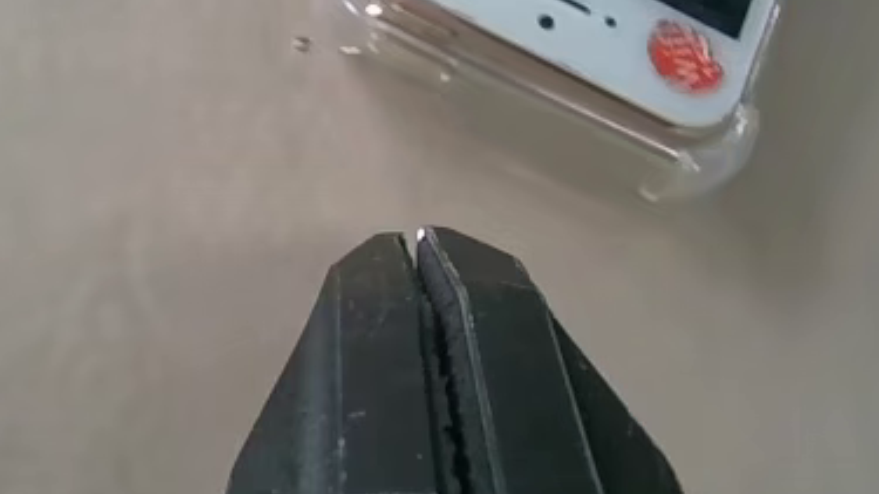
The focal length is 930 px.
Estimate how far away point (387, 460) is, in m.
0.062
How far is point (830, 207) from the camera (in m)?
0.133
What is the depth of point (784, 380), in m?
0.122
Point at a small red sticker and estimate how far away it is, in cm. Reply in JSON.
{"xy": [680, 52], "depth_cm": 12.1}
